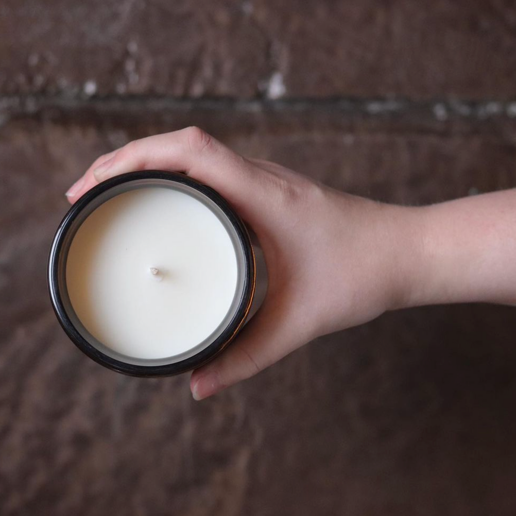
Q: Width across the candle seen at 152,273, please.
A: 0.082 m
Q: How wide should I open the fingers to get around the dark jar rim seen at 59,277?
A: 0.081 m
